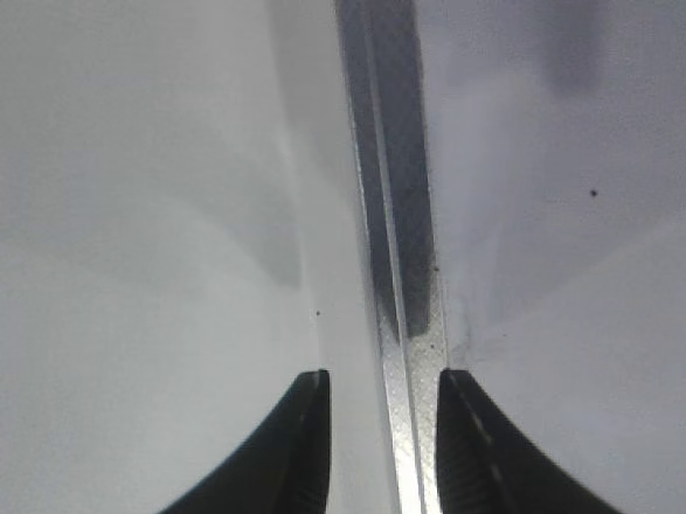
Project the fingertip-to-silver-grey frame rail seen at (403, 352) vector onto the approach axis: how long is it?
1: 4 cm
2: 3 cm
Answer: 1
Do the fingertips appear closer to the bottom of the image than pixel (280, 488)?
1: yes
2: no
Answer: 2
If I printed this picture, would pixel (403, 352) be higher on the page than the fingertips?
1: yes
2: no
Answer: 1
